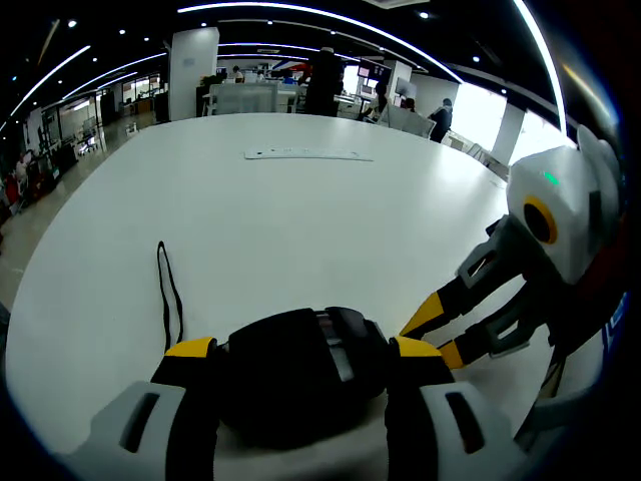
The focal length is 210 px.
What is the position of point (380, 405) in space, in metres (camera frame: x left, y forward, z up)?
(-0.049, 0.114, -0.114)

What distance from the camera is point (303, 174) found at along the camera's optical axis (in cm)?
34.9

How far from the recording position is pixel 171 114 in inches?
136.04

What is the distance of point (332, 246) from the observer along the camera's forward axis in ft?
0.747

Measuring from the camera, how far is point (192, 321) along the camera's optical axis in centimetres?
14.1

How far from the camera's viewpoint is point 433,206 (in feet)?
1.153

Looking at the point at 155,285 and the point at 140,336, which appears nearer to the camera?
the point at 140,336

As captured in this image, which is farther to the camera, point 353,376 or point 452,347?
point 452,347

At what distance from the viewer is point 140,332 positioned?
0.120 m

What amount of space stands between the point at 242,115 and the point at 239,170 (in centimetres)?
61.8

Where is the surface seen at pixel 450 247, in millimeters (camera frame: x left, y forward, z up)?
(-205, 266, -2)

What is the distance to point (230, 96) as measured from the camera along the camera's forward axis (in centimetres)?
118.2

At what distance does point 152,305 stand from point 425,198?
454 millimetres

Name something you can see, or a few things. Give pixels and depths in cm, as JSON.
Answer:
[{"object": "black tape measure", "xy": [301, 377], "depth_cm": 6.7}, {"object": "white table", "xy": [301, 221], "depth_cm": 25.1}]

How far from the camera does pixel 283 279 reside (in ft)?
0.613

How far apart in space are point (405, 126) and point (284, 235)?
5.195 ft

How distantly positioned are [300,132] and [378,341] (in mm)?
624

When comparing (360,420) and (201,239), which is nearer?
(360,420)
